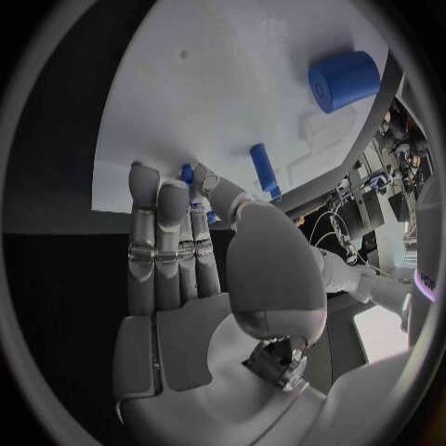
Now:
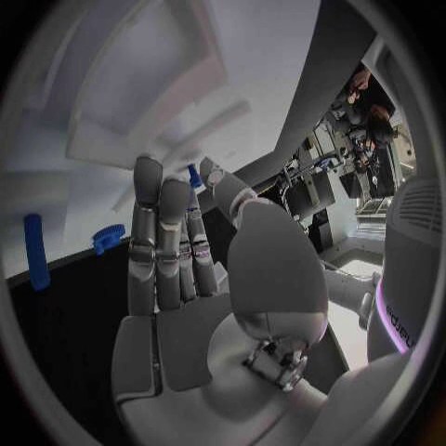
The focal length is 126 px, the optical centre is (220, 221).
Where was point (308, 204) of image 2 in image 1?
[359, 225]
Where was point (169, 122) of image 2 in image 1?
[321, 140]
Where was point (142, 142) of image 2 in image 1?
[309, 145]
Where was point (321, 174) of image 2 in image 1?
[370, 193]
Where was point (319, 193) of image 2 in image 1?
[369, 213]
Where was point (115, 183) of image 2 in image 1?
[281, 161]
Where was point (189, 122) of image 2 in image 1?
[325, 142]
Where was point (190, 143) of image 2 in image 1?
[318, 152]
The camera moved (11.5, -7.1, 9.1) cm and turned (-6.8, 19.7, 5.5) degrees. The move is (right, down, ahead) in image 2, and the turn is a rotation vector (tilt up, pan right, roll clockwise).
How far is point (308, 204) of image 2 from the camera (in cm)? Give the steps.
In image 1: (359, 225)
Lens distortion: too large to triangulate
Depth by eye ≈ 108.3 cm
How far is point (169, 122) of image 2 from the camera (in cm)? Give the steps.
In image 1: (321, 140)
Lens distortion: too large to triangulate
Depth by eye ≈ 6.5 cm
